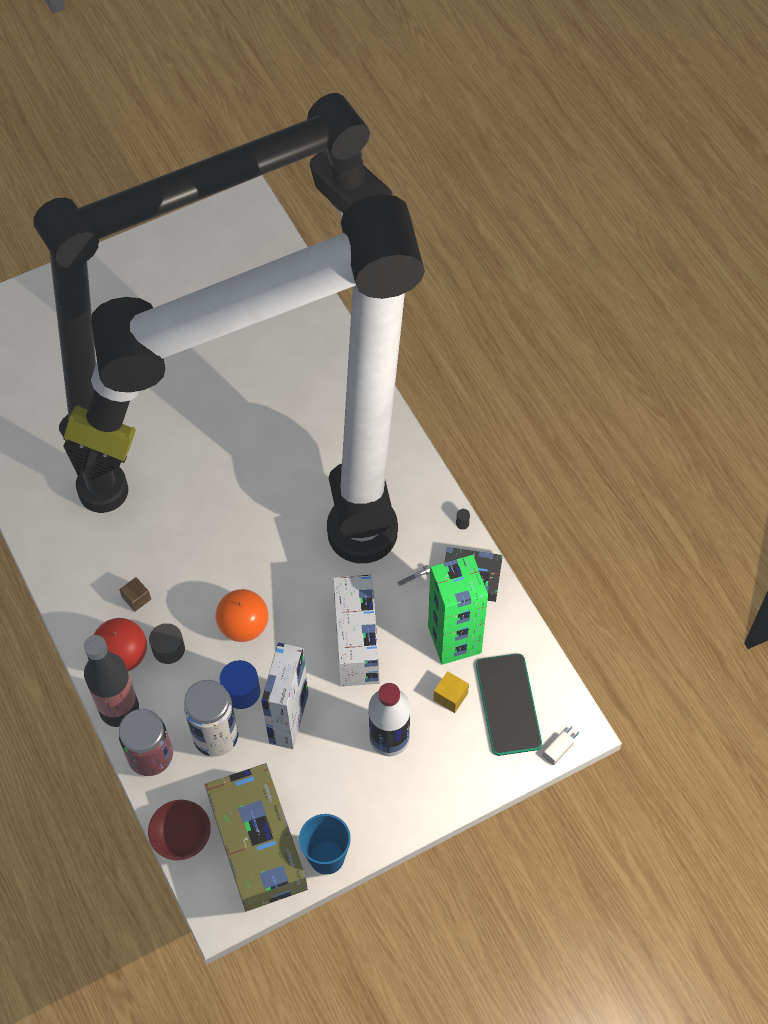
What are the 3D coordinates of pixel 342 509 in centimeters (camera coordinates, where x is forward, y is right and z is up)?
(251.4, -6.2, 0.4)

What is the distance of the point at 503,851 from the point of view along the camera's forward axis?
9.958ft

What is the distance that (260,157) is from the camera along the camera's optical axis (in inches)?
87.21

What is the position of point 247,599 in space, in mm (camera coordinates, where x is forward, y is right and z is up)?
(2518, -203, -130)

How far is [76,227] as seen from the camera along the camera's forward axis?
6.940 feet

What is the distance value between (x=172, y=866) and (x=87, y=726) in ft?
2.631

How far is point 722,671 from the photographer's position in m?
3.198

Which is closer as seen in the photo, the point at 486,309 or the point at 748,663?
the point at 748,663

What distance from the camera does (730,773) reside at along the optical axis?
3.102 meters

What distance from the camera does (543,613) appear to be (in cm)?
325.8

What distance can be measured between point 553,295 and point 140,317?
1634 mm

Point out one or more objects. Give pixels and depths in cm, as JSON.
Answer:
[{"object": "bottle", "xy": [389, 720], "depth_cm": 236.3}, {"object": "box", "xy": [457, 609], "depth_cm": 238.3}]

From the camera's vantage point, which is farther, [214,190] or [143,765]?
[143,765]

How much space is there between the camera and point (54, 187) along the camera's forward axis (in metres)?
3.759

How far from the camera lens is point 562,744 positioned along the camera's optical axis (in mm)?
2457

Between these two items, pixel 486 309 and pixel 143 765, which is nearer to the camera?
pixel 143 765

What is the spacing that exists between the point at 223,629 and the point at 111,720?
0.692 ft

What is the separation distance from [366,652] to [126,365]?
1.931 feet
